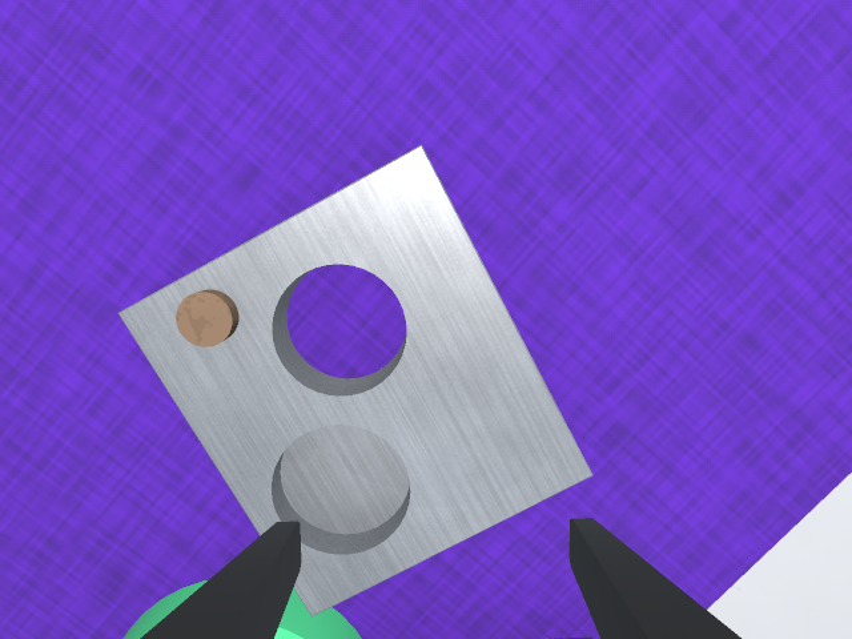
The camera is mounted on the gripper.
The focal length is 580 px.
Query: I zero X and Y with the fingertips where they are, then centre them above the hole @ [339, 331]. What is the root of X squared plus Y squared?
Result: About 0.05 m.
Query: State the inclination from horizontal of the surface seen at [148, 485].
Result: About 0°.
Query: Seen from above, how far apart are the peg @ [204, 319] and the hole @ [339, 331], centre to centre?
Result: About 0.04 m.
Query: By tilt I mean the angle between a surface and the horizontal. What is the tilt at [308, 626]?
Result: About 90°.
